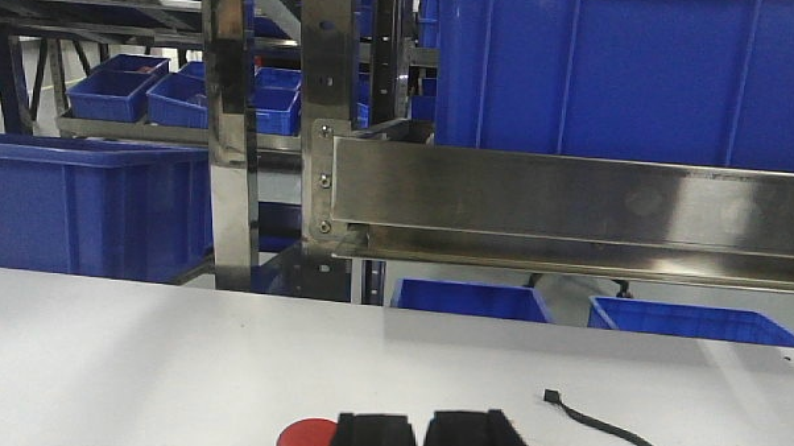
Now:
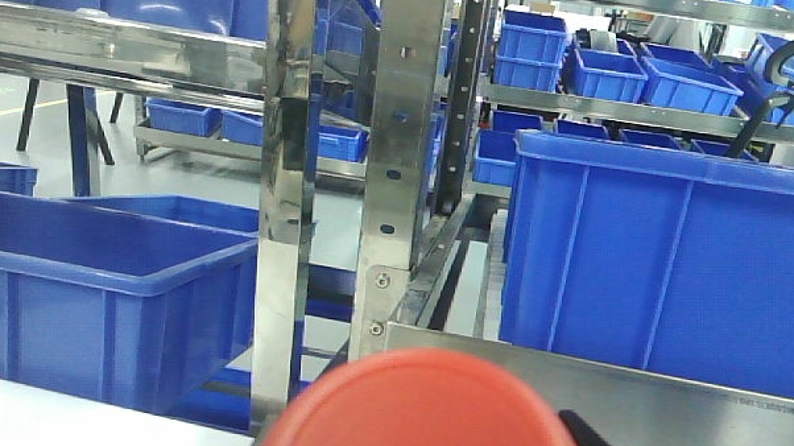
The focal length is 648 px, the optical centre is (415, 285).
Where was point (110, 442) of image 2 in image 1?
[85, 296]
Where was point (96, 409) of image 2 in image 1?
[68, 277]
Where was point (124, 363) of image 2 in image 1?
[89, 238]
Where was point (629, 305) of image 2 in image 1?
[541, 100]
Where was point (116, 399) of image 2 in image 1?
[84, 272]
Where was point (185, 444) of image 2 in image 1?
[157, 295]
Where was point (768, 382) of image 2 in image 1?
[661, 158]
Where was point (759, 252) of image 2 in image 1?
[643, 40]
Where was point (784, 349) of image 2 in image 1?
[671, 126]
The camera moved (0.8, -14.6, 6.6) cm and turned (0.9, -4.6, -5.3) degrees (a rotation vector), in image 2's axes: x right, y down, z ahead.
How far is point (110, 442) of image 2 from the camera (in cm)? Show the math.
In image 1: (85, 296)
Lens distortion: small
With the camera's turn undone = (85, 296) rotated by (-0.9, 4.6, 5.3) degrees = (148, 279)
Disparity in y = 279 - 442 = -163 px
Pixels from centre = 279 - 285 = -6 px
Depth = (focal length * move down - pixels from centre * move ahead) / disparity = (648 * (-14.6) - (-6) * 6.6) / (-163) = (-9460.8 - (-39.6)) / (-163) = -9421.2 / (-163) = 57.8 cm
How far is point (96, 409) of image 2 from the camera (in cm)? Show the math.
In image 1: (68, 277)
Lens distortion: small
With the camera's turn undone = (68, 277) rotated by (-0.9, 4.6, 5.3) degrees = (134, 259)
Disparity in y = 259 - 409 = -150 px
Pixels from centre = 259 - 285 = -26 px
Depth = (focal length * move down - pixels from centre * move ahead) / disparity = (648 * (-14.6) - (-26) * 6.6) / (-150) = (-9460.8 - (-171.6)) / (-150) = -9289.2 / (-150) = 61.9 cm
